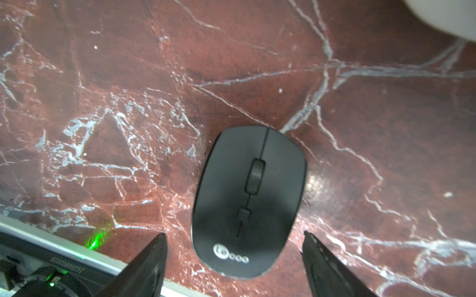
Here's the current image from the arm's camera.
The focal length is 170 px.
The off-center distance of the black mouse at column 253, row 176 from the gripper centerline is 1 centimeter right.
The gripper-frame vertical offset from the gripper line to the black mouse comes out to 4 centimeters up.
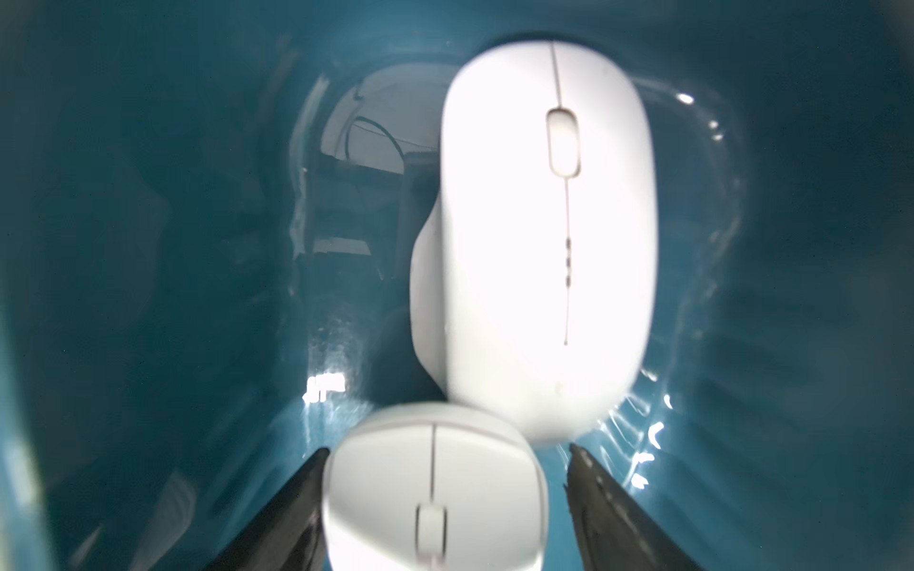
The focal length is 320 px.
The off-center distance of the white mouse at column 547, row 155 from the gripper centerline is 2 centimeters right.
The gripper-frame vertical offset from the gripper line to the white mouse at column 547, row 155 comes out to 8 centimeters up.
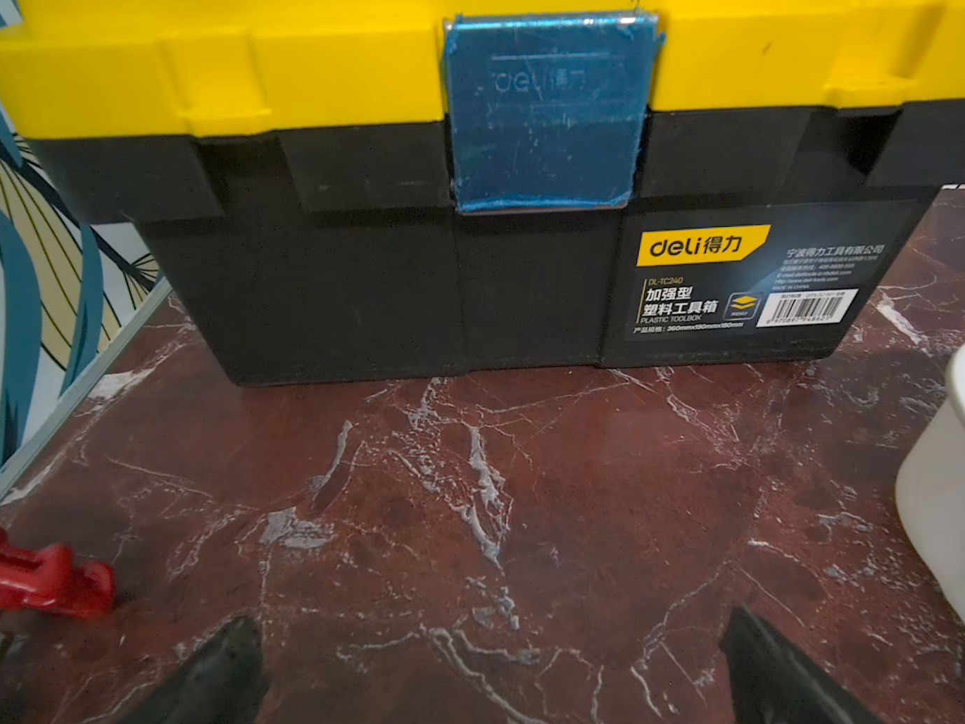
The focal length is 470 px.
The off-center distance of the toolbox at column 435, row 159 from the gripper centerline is 2 centimeters left.
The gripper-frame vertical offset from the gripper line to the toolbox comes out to 7 centimeters up.
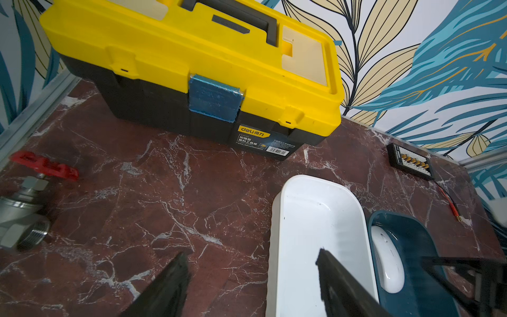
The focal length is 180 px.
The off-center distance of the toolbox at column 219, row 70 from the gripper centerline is 4 centimeters left.
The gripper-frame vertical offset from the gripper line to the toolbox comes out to 8 centimeters up.
